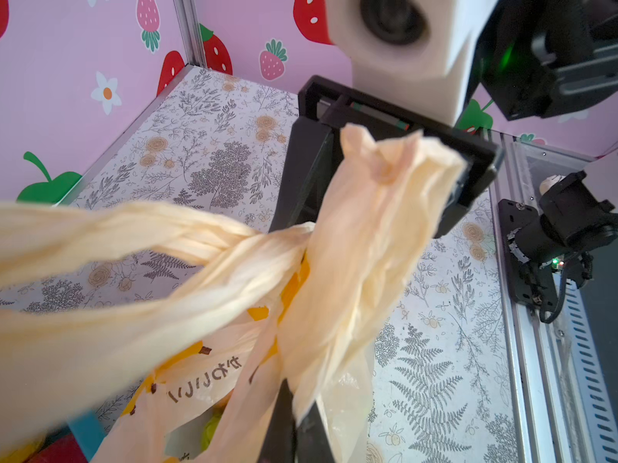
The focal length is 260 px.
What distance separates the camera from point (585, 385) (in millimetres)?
374

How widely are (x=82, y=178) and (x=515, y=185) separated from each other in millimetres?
839

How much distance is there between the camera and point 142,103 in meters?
0.55

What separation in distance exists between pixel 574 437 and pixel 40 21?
0.88m

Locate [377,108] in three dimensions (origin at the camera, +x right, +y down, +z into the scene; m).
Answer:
(0.033, -0.057, 0.134)

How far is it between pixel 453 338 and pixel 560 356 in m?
0.16

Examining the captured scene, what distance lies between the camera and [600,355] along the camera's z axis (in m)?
0.40

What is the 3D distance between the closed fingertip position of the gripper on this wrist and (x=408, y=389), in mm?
315

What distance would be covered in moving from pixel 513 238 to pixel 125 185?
0.68 m

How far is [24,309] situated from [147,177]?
243mm

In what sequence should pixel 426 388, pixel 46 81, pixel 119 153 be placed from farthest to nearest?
pixel 119 153
pixel 46 81
pixel 426 388

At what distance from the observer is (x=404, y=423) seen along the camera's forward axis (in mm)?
319

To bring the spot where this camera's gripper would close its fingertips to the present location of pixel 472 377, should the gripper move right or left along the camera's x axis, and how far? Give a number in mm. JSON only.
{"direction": "right", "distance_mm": 229}

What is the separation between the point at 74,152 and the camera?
43.2 cm

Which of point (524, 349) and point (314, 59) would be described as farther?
point (314, 59)

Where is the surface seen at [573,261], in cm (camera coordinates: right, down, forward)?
(44.9, 4.8, 46.1)

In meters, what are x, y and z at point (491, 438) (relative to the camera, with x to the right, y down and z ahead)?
(0.229, 0.243, 0.325)

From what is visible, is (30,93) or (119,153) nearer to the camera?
(30,93)

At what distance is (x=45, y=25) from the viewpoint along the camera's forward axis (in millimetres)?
356

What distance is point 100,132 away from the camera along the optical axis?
18.50 inches

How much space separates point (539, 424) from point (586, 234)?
0.24 m

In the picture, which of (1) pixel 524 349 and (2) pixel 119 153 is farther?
(2) pixel 119 153

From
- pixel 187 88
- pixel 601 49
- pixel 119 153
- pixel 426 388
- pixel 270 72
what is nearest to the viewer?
pixel 601 49

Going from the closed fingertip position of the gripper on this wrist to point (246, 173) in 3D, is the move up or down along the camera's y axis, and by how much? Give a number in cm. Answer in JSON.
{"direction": "up", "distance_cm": 15.4}

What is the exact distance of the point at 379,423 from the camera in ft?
1.03

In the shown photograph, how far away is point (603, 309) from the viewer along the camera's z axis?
43.8 centimetres

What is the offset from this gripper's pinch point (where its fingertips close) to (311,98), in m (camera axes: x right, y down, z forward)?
(0.006, -0.121, 0.050)
